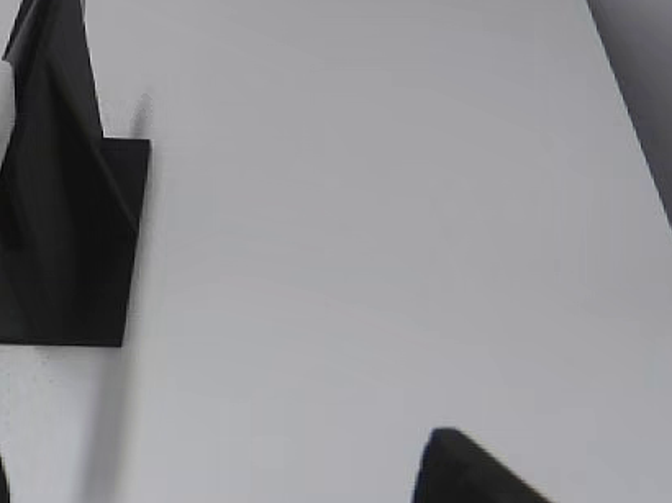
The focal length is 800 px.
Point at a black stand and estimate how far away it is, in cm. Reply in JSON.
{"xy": [68, 194], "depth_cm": 41.4}
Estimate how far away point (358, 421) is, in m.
0.397
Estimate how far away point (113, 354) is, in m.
0.420
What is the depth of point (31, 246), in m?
0.363
